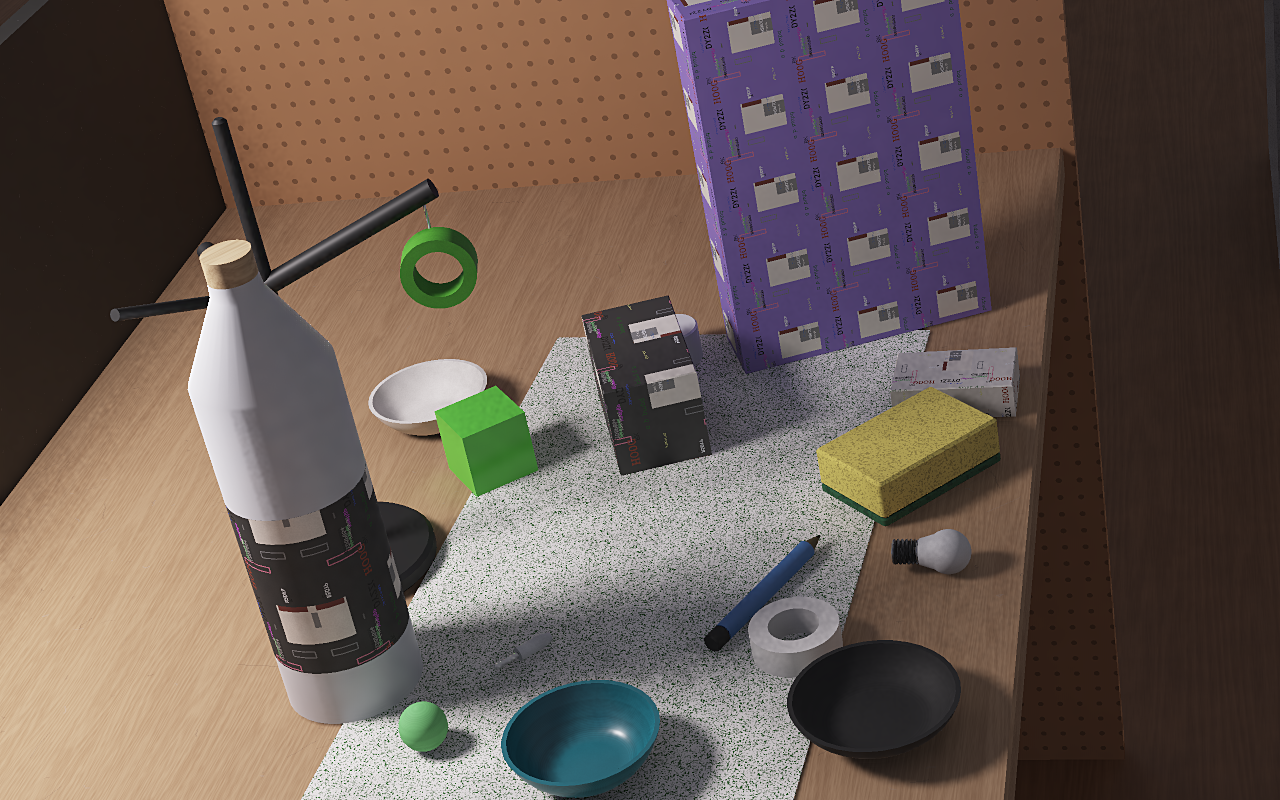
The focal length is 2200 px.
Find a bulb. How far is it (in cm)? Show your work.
Location: (934, 551)
Edges: (891, 551), (970, 551)
Size in the image = 970 - 891 = 79 px
Real size: about 5.0 cm
Depth = focal length * real size / size in the image = 2200 * 5.0 / 79 = 139.2 cm
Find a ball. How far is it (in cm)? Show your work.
Location: (423, 726)
Edges: (398, 727), (447, 727)
Size in the image = 447 - 398 = 49 px
Real size: about 2.9 cm
Depth = focal length * real size / size in the image = 2200 * 2.9 / 49 = 130.2 cm
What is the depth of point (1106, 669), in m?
2.177
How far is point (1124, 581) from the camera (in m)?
2.482
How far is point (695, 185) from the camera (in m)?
1.952
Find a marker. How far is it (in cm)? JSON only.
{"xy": [760, 594], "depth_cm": 139.4}
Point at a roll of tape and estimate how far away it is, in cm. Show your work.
Location: (788, 623)
Edges: (751, 644), (840, 628)
Size in the image = sqrt((840 - 751)^2 + (644 - 628)^2) = 90 px
Real size: about 5.5 cm
Depth = focal length * real size / size in the image = 2200 * 5.5 / 90 = 134.4 cm
